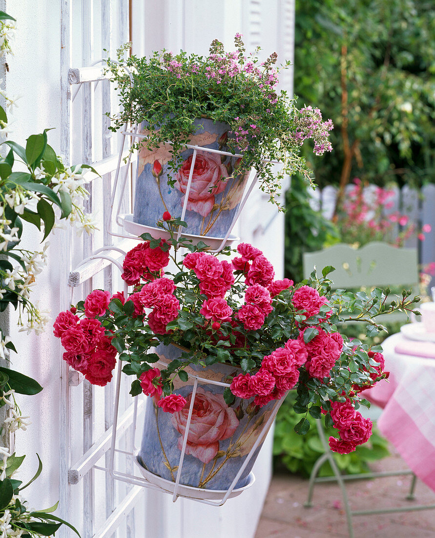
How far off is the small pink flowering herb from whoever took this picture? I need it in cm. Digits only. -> 130
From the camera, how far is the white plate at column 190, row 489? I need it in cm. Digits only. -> 134
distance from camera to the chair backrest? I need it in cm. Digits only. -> 327
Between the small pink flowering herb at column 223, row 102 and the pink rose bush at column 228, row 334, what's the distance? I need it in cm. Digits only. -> 31
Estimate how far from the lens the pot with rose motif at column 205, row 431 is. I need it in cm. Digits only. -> 132
